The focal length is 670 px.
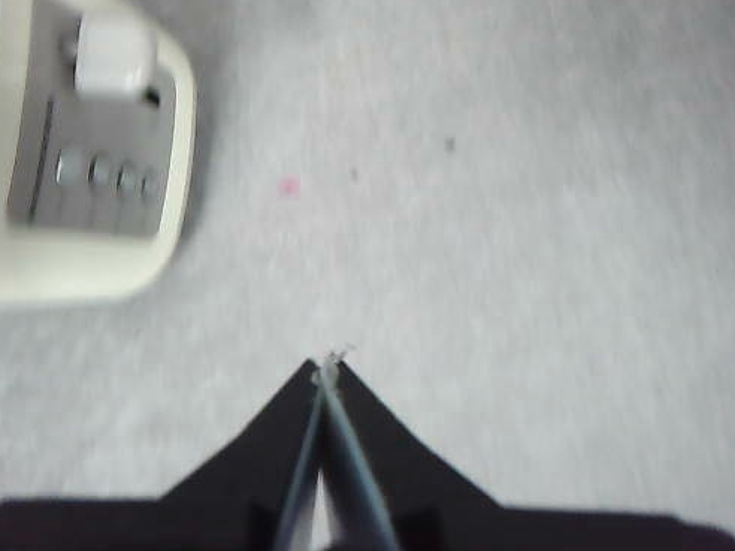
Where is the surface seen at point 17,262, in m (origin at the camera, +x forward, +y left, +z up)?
(0.237, 0.126, 0.005)

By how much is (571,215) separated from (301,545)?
0.874 ft

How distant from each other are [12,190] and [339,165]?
0.172 m

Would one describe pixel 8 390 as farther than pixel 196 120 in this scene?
Yes

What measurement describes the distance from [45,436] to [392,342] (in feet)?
0.688

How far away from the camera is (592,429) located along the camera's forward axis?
13.12 inches

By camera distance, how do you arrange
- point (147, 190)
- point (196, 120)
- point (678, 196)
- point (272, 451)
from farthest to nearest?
point (196, 120) → point (678, 196) → point (147, 190) → point (272, 451)

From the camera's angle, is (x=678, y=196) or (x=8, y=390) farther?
(x=8, y=390)

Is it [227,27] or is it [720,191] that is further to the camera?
[227,27]

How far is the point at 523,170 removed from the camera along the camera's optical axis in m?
0.338

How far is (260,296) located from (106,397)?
4.26 inches

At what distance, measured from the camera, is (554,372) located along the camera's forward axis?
33.6 centimetres

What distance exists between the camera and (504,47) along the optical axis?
1.111 ft

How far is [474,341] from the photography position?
1.125ft

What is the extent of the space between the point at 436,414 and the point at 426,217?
0.100 meters

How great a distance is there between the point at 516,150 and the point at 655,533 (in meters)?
0.296

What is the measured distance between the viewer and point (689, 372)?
12.82 inches

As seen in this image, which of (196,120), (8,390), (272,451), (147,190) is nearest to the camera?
(272,451)

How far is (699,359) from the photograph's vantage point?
0.325 meters

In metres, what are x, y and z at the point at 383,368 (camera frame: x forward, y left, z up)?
(0.351, -0.008, -0.048)

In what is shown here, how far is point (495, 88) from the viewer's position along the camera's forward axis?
0.340 metres

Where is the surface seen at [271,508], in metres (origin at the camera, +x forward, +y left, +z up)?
(0.073, 0.010, -0.025)

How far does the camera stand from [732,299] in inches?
12.67
